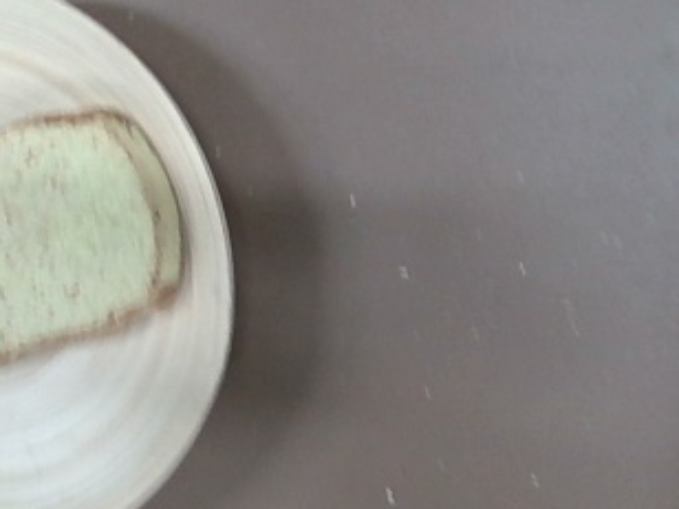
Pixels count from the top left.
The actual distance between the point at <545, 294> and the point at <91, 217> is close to 9 inches.
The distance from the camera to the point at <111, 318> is 17 inches.
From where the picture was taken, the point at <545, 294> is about 16 inches away.
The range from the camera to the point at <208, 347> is 17 inches.
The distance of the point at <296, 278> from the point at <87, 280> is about 4 inches.
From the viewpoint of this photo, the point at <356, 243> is 17 inches away.
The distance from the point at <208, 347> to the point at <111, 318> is 2 inches.
